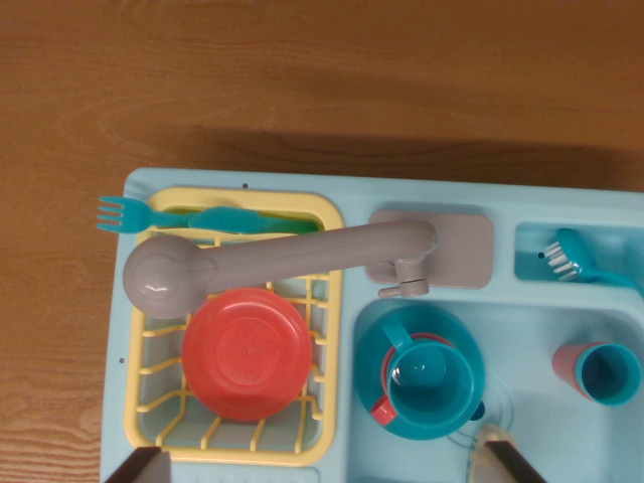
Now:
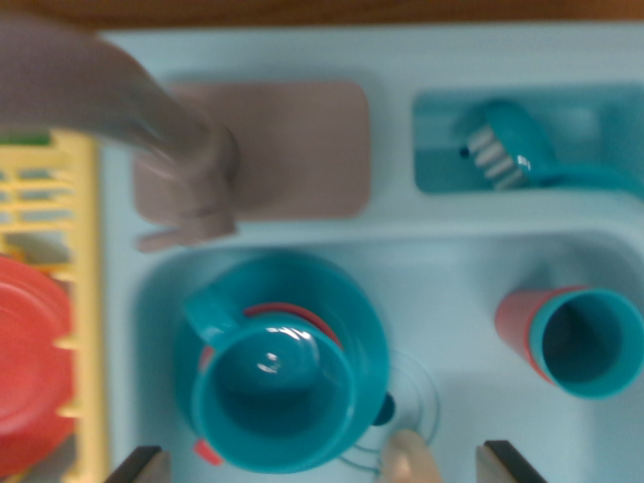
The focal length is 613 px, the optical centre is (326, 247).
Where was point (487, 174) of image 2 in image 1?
[555, 271]
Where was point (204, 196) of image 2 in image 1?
[418, 273]
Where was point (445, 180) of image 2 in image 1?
[528, 271]
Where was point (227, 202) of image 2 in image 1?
[426, 276]
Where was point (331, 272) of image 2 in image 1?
[453, 319]
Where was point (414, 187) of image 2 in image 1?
[513, 275]
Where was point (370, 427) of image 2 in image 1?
[468, 420]
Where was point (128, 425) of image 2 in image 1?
[345, 390]
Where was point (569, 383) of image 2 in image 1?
[598, 397]
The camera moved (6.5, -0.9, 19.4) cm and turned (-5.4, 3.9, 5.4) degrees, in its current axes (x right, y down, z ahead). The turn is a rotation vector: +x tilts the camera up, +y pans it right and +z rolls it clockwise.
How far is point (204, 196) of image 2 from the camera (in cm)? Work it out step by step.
Match in image 1: (418, 273)
Lens distortion: small
Without the rotation = (418, 273) rotated by (5.4, -3.9, -5.4) degrees = (375, 209)
Parallax in x = 375 - 204 = 171 px
Pixels from centre = 375 - 326 = 49 px
Depth = (focal length * move right - pixels from centre * move ahead) / parallax = (613 * 6.5 - 49 * 19.4) / 171 = (3984.5 - 950.6) / 171 = 3033.9 / 171 = 17.7 cm
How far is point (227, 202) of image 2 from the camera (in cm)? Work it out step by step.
Match in image 1: (426, 276)
Lens distortion: small
Without the rotation = (426, 276) rotated by (5.4, -3.9, -5.4) degrees = (383, 211)
Parallax in x = 383 - 227 = 156 px
Pixels from centre = 383 - 326 = 57 px
Depth = (focal length * move right - pixels from centre * move ahead) / parallax = (613 * 6.5 - 57 * 19.4) / 156 = (3984.5 - 1105.8) / 156 = 2878.7 / 156 = 18.5 cm
